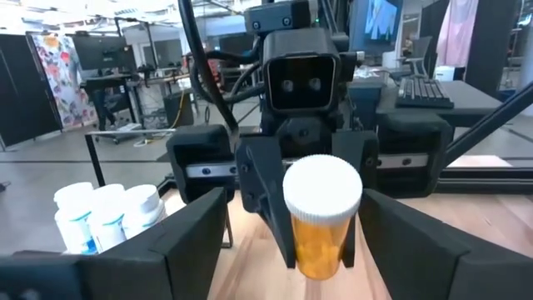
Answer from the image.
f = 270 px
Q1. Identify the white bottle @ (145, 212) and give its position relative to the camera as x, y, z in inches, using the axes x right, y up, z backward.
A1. (-5.4, -2.7, -11.8)

